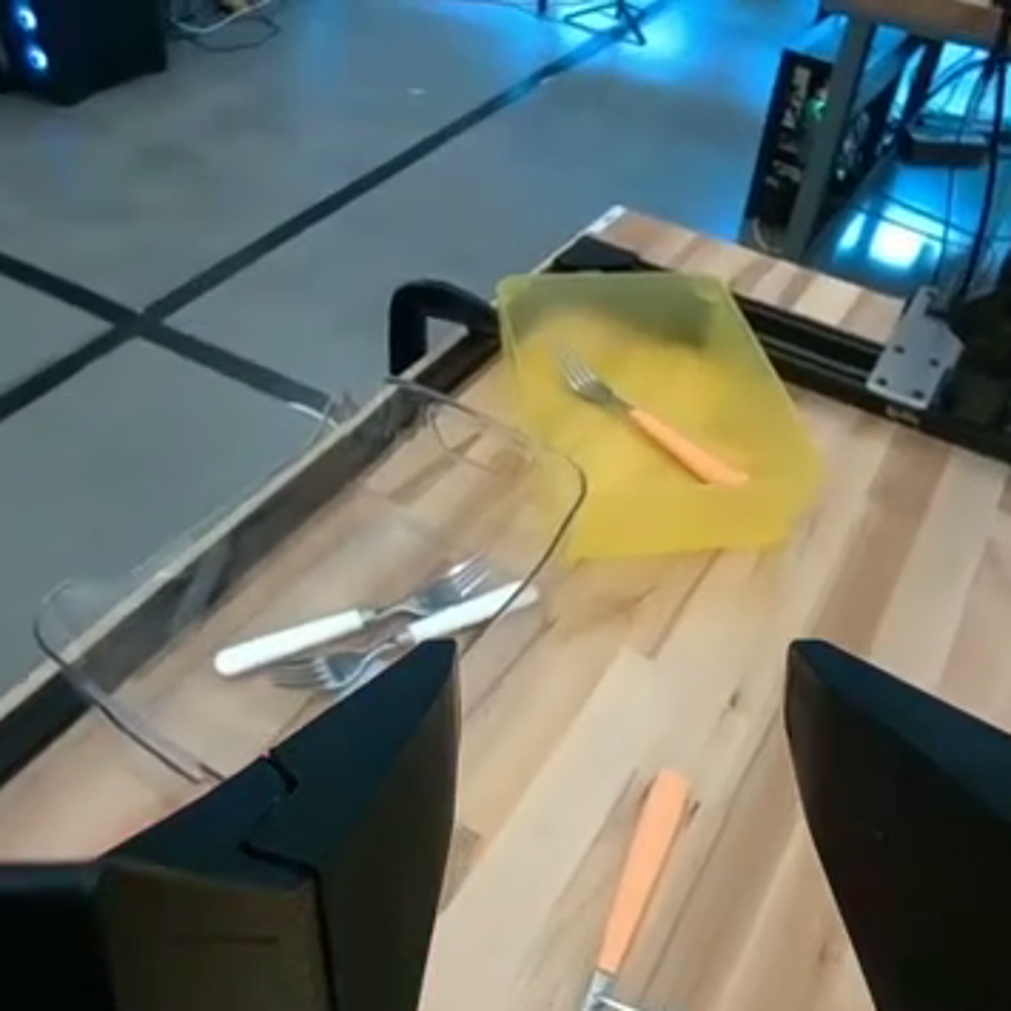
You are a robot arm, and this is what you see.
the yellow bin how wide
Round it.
about 8 inches
